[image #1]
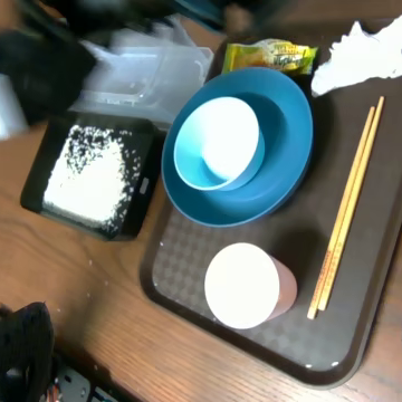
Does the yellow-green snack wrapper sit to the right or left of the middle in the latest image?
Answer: right
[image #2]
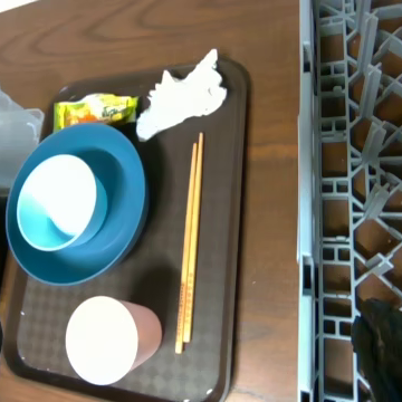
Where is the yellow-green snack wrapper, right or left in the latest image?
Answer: left
